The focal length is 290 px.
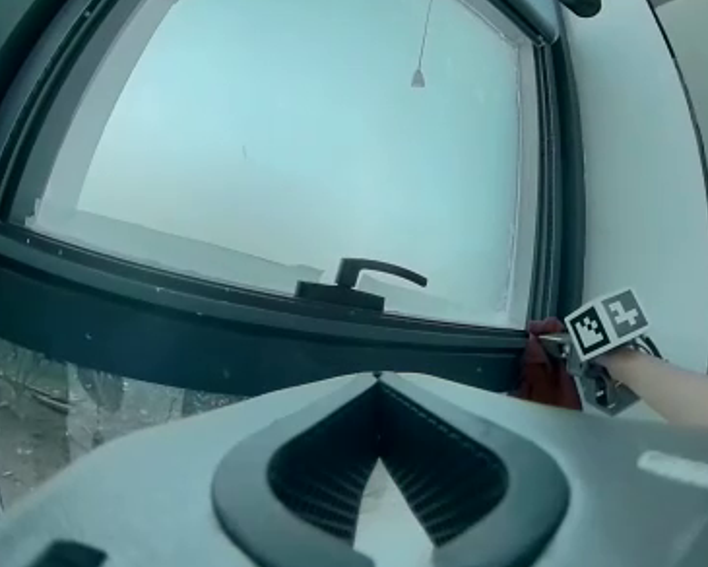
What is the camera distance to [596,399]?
32.8 centimetres

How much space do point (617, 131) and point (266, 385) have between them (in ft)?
2.615

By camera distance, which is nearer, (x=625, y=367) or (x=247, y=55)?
(x=625, y=367)

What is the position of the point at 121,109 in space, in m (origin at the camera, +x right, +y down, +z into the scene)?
(-0.284, -0.195, 0.262)

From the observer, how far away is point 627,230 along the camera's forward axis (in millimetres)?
435

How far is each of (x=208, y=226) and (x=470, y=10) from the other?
0.758 meters

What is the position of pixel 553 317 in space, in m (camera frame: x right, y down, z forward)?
(0.341, 0.068, 0.448)

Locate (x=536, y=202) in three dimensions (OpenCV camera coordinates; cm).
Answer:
(37.8, -15.8, 52.7)

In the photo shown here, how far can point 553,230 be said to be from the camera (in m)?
0.496

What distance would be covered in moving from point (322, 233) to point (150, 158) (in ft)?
0.767

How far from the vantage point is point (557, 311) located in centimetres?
49.7

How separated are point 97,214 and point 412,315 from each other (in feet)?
1.389

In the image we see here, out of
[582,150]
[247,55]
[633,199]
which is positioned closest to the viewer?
[247,55]

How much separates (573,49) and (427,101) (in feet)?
1.758

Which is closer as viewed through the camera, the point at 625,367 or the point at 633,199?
the point at 625,367

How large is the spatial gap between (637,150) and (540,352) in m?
0.468

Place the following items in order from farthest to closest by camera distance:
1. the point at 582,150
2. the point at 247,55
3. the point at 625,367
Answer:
the point at 582,150, the point at 247,55, the point at 625,367

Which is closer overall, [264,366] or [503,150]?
[264,366]

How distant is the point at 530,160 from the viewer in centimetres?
54.2

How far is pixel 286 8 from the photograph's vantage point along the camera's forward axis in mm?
326

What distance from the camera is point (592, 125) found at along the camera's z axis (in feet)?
1.594

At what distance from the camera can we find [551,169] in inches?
19.76

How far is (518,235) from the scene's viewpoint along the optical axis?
55.6 cm
